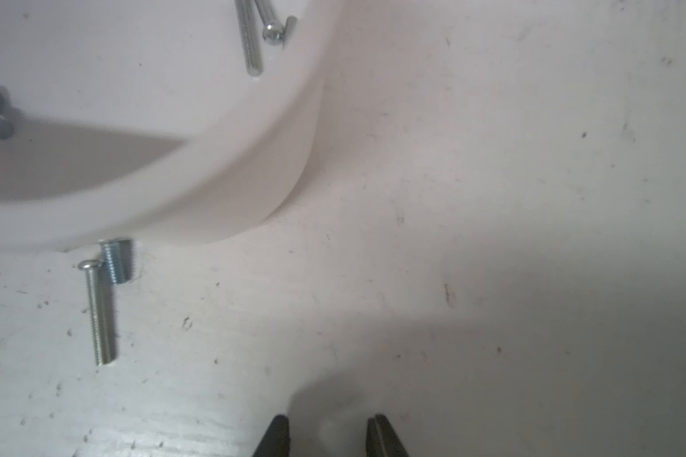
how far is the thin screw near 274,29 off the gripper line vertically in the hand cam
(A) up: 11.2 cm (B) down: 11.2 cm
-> (A) up: 11.2 cm
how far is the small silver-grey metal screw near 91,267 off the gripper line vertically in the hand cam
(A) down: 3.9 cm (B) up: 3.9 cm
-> (B) up: 3.9 cm
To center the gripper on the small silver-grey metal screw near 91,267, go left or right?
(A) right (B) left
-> (B) left
